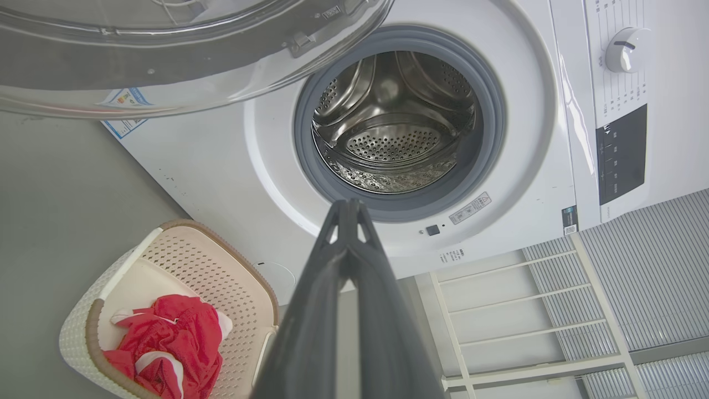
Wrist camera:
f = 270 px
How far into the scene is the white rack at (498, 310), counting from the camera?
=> 66.1 in
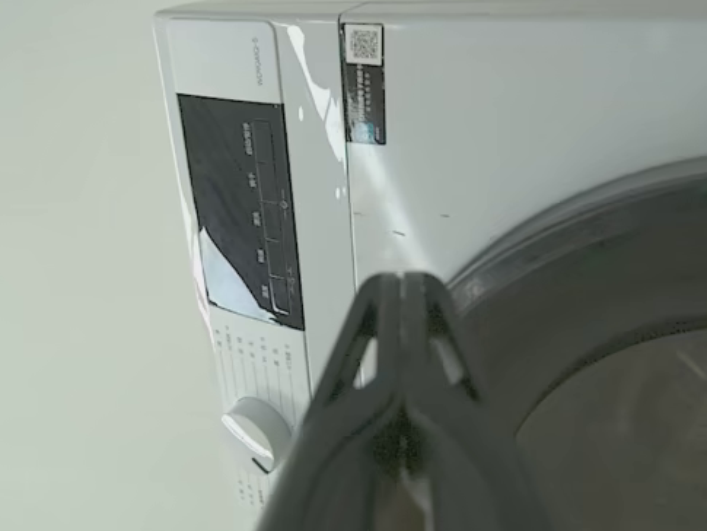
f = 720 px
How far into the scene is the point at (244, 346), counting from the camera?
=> 20.7 in
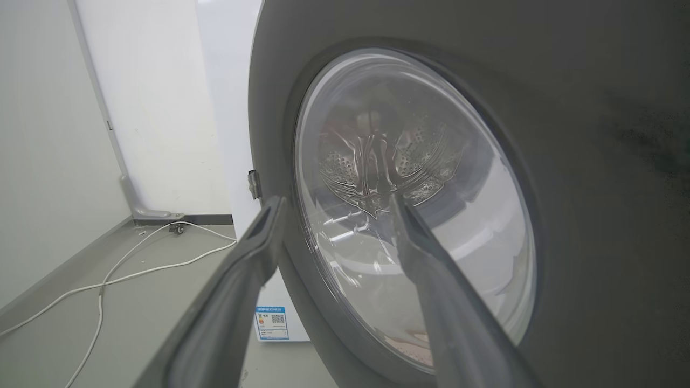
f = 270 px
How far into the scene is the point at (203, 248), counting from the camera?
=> 41.1 in
